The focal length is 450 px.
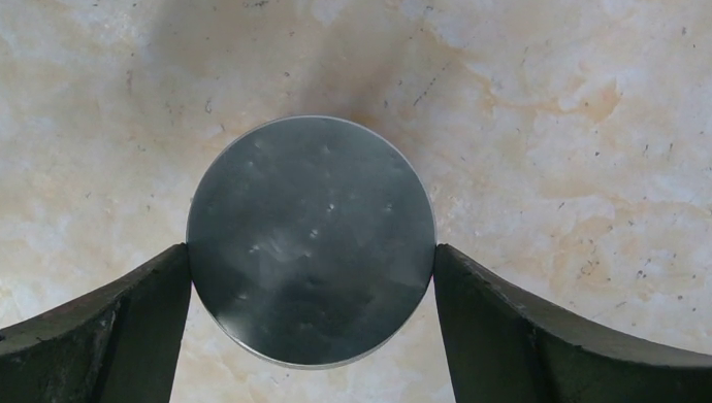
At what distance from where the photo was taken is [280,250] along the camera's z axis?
0.464 ft

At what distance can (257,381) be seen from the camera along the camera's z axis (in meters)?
0.235

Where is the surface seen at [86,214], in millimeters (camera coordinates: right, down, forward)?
(-135, 7, 214)

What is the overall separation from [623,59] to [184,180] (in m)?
0.215

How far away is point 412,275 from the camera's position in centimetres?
14.6

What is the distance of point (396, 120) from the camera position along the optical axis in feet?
0.695

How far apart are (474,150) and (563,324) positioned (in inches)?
5.49

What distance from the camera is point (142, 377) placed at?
10.1 cm

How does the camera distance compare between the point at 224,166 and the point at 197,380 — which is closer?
the point at 224,166

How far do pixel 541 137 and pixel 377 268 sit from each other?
0.120 meters

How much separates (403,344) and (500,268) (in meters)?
0.063

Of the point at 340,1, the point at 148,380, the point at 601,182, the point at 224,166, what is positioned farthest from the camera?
the point at 601,182

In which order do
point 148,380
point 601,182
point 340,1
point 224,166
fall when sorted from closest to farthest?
point 148,380
point 224,166
point 340,1
point 601,182

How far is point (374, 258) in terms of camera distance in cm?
14.4

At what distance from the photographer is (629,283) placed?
0.233 m

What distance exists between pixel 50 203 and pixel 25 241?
2.5cm

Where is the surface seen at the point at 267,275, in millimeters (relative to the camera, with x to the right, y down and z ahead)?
(-28, 24, 141)

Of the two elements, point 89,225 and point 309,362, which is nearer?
point 309,362

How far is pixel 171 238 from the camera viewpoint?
218mm

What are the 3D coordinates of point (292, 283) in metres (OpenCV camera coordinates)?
(-0.020, 0.026, 0.142)

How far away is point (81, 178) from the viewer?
21.0cm

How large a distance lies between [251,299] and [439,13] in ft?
0.493

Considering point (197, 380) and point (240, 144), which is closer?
point (240, 144)
